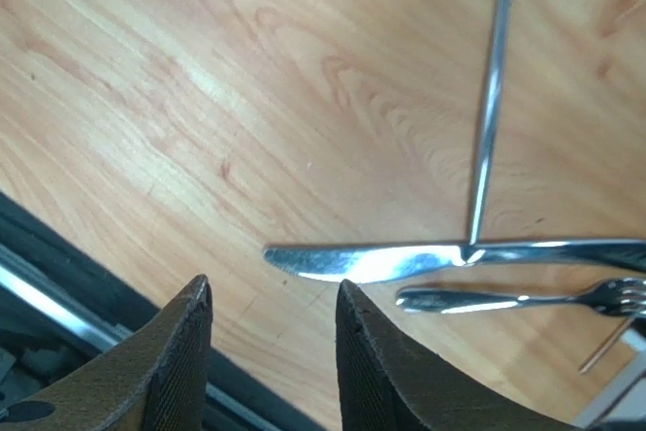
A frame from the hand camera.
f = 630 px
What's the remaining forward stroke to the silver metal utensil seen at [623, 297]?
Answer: ~115 millimeters.
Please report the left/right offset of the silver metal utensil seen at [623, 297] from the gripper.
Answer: Right 200 millimeters.
